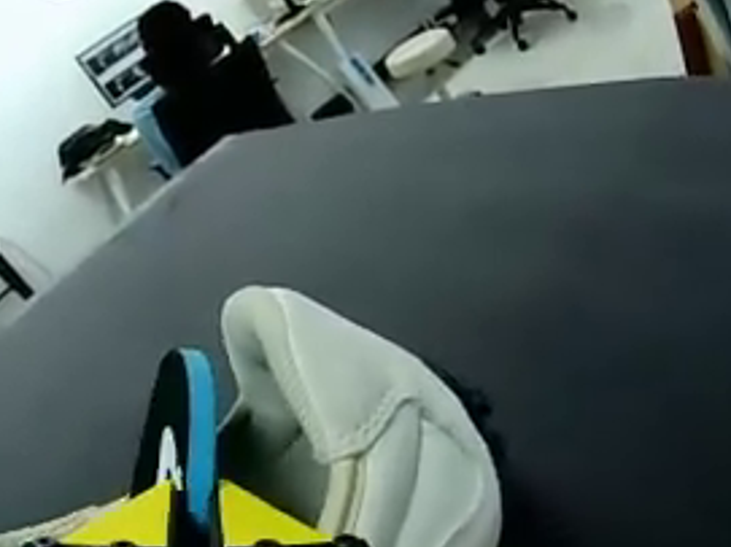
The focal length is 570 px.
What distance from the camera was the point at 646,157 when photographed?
300 mm

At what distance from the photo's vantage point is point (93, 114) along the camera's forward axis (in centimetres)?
271.6

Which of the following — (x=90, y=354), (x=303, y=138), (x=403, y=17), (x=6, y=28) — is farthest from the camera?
(x=403, y=17)

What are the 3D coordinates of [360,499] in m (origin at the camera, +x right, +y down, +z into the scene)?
(0.001, 0.043, 0.104)

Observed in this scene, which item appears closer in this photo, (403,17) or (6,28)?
(6,28)

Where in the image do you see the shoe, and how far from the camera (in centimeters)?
[378,445], 10.8 centimeters

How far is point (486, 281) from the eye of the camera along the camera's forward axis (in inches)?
11.60

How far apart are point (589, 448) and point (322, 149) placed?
48.8 cm

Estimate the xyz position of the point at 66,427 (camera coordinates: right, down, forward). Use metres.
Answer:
(-0.226, 0.123, 0.386)

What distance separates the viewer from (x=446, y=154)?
1.454 feet

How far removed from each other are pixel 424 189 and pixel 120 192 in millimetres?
2506

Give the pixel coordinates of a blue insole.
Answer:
(195, 419)

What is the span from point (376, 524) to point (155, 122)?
187.4 cm

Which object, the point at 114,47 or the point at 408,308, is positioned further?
the point at 114,47

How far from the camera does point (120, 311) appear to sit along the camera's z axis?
1.767 ft

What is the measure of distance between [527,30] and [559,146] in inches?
128.35

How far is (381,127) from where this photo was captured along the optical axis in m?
0.573

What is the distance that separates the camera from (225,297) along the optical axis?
1.437 ft

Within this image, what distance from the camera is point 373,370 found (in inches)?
4.64
